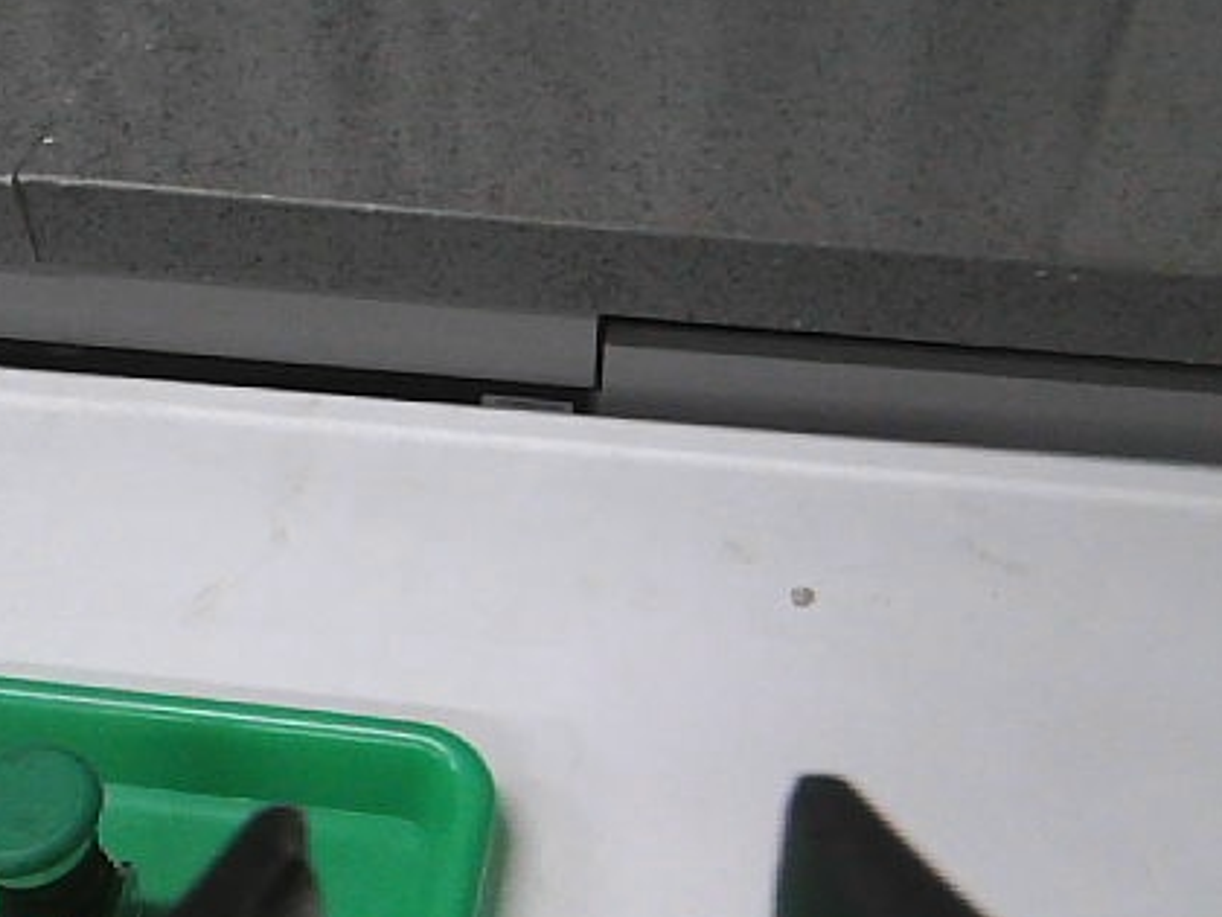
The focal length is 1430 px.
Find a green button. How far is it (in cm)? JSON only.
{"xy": [27, 810], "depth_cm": 36.1}
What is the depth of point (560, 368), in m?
0.597
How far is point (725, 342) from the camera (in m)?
0.578
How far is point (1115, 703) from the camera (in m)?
0.493
